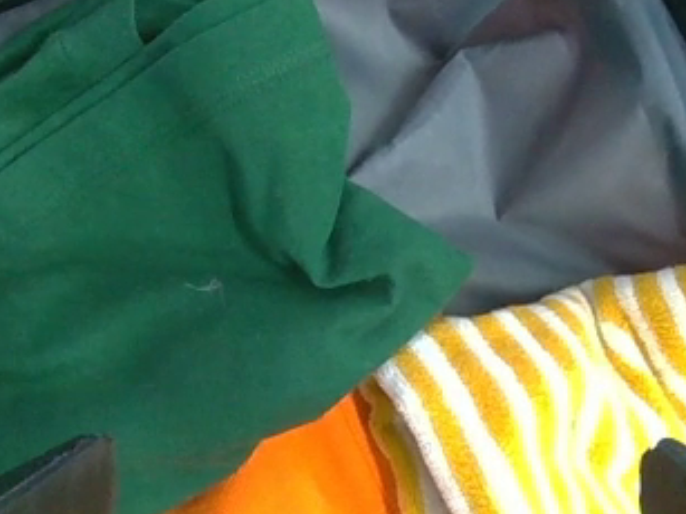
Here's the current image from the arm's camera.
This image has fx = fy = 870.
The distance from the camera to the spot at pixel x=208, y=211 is 29cm.
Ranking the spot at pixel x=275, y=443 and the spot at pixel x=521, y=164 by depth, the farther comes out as the spot at pixel x=521, y=164.
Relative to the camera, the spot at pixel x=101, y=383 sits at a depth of 27cm.
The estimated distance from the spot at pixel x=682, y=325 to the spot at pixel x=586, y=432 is 6cm.
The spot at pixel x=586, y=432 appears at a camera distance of 29cm.
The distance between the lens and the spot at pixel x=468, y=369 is 28cm.
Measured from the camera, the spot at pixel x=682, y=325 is 31cm away.
